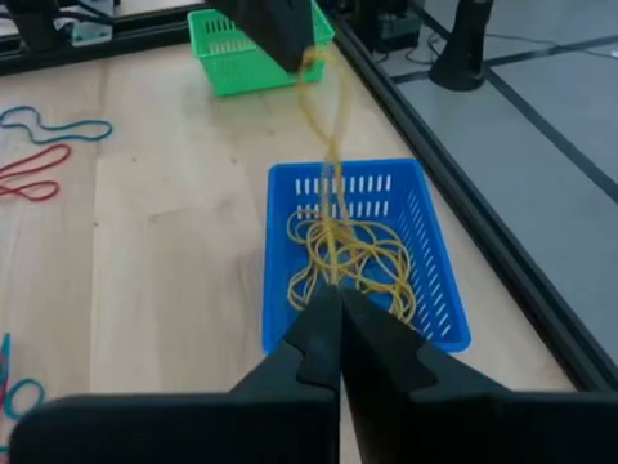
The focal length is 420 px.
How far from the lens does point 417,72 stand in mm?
2064

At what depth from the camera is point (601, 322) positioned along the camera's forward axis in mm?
1195

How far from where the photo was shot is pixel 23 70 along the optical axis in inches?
20.58

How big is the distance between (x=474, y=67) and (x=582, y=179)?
728mm

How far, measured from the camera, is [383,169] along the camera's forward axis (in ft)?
1.046

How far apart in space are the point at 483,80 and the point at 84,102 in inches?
77.13

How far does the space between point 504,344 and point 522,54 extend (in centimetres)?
232.2

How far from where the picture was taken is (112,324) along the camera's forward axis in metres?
0.298

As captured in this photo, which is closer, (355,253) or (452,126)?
(355,253)

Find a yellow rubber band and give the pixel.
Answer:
(332, 148)

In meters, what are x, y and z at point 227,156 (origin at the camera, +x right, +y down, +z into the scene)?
(-0.081, -0.074, 0.412)

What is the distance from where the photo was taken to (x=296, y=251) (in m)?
0.327

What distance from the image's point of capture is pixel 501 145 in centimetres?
169.6

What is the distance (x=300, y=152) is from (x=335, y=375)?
14.30 inches

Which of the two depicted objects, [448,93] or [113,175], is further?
[448,93]

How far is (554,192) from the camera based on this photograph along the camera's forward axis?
1.521m

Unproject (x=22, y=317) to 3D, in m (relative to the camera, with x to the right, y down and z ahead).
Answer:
(-0.213, 0.064, 0.302)

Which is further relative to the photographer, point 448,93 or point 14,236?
point 448,93
